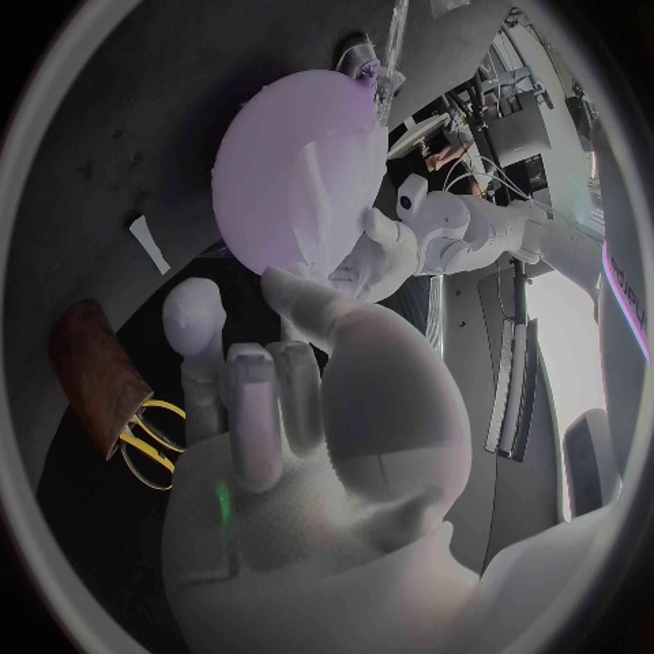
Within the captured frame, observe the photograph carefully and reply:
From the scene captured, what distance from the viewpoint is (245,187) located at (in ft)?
0.362

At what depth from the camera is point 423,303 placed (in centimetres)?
207.2

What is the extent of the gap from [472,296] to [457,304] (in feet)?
0.724

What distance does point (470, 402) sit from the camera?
115.4cm

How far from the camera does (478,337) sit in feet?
4.775

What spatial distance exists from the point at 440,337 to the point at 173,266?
7.457 ft

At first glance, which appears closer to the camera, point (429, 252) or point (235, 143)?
point (235, 143)

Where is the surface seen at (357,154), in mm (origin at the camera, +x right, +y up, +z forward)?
(24, 93, 102)

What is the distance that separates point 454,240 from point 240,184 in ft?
0.939

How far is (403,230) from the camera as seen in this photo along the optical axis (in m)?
0.198

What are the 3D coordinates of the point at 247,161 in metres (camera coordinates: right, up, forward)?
(-0.051, 0.090, 0.100)

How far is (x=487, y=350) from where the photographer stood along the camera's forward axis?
51.10 inches

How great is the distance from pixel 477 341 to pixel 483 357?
0.656 ft

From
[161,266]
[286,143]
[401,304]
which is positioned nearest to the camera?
[286,143]

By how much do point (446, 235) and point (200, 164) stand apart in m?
0.316

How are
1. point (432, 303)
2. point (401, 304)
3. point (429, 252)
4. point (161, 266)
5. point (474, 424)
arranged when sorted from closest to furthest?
point (161, 266)
point (429, 252)
point (474, 424)
point (401, 304)
point (432, 303)

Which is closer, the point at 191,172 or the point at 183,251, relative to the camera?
the point at 191,172

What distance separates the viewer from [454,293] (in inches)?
83.69

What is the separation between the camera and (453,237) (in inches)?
8.64

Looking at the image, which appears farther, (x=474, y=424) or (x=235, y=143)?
(x=474, y=424)

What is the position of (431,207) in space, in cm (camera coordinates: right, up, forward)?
(16.2, 14.0, 22.2)

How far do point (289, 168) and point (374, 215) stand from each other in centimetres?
8.5

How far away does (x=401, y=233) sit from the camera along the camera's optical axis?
0.196m
